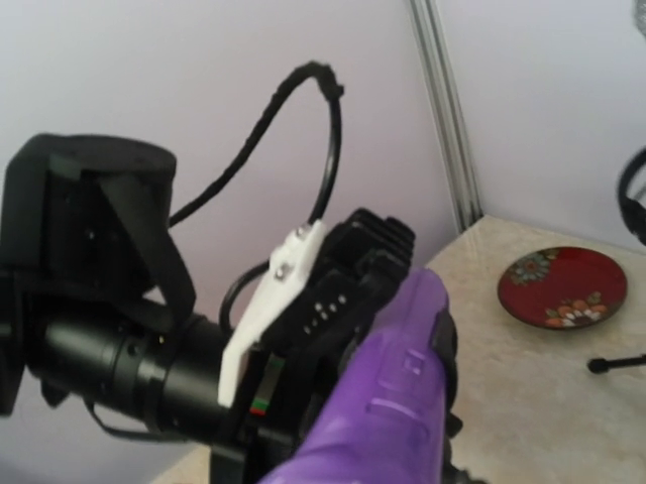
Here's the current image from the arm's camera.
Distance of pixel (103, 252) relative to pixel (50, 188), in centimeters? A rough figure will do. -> About 3 cm.
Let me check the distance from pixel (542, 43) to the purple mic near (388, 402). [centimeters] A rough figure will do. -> About 60 cm.
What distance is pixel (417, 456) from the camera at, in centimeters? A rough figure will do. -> About 10 cm.
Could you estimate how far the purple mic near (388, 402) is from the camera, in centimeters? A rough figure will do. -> About 12 cm.
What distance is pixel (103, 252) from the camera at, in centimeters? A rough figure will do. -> About 20 cm.
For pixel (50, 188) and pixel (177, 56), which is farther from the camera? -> Pixel (177, 56).
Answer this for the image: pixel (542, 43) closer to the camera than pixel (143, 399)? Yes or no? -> No.
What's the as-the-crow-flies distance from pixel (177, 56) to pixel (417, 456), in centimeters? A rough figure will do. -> About 51 cm.
